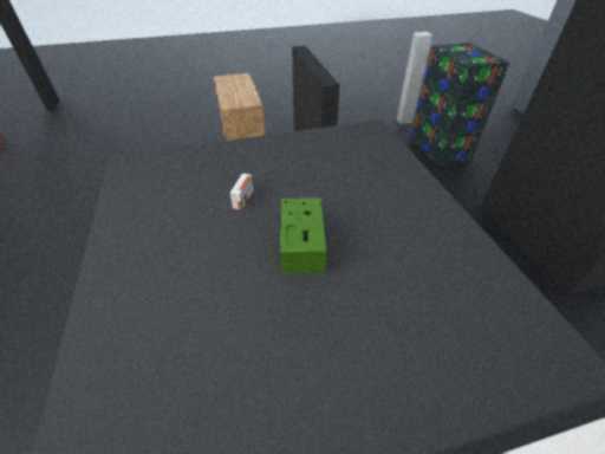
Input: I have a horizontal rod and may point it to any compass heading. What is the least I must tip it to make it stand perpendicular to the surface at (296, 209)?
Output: 89 deg.
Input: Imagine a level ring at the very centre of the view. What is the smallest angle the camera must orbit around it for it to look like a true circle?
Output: 46 deg.
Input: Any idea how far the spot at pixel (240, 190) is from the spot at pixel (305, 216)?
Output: 20 centimeters.
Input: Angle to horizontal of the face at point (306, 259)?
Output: 90 deg.
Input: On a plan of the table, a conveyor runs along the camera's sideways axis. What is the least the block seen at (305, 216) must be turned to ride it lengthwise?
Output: 88 deg.
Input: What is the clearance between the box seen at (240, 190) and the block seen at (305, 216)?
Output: 11 centimeters.
